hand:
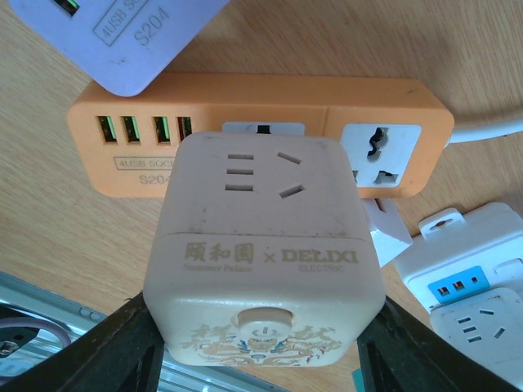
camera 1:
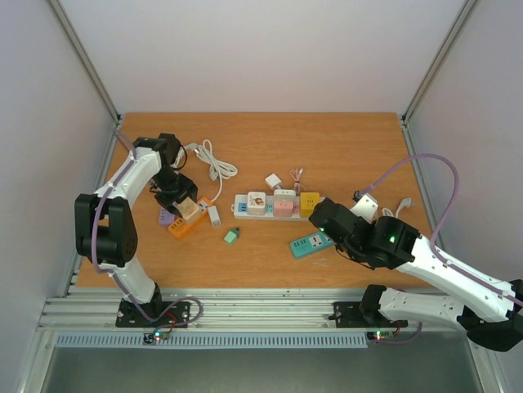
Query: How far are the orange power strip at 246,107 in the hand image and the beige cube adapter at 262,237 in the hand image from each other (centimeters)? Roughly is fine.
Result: ~6 cm
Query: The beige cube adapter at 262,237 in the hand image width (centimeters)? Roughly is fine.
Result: ~5 cm
